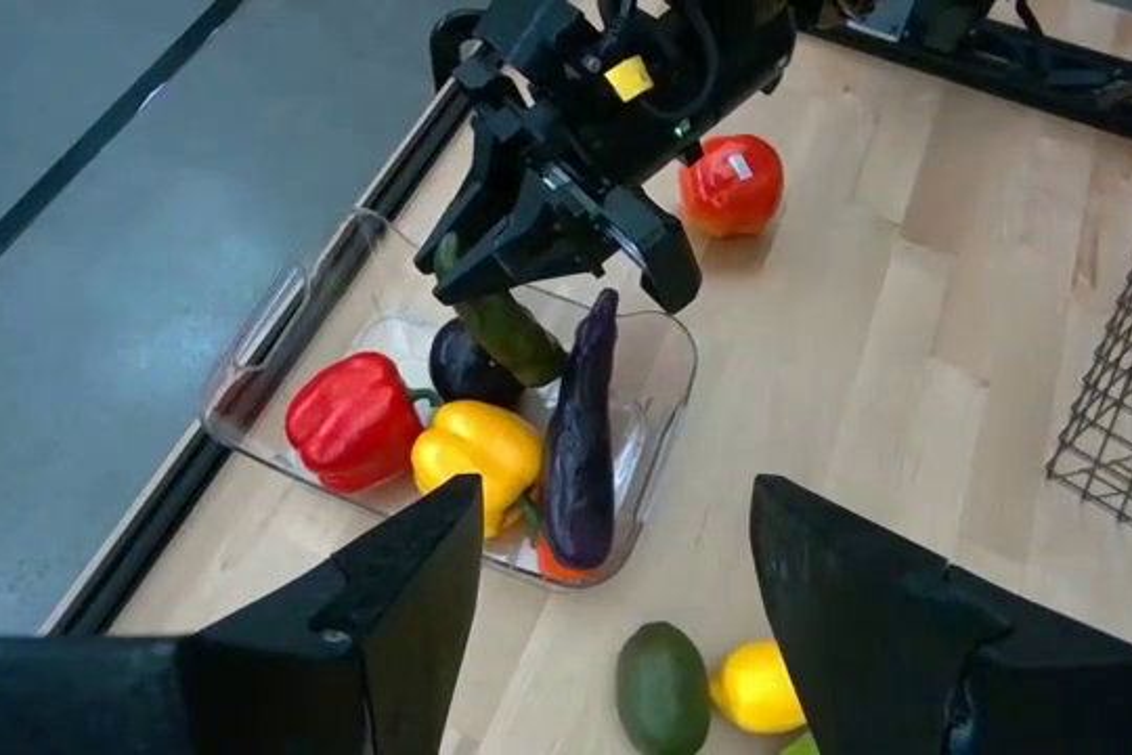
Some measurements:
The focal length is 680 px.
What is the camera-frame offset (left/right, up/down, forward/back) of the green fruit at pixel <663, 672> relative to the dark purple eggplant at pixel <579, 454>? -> Right: 4.6 cm, down: 11.9 cm, back: 1.0 cm.
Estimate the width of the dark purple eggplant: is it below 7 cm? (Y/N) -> Y.
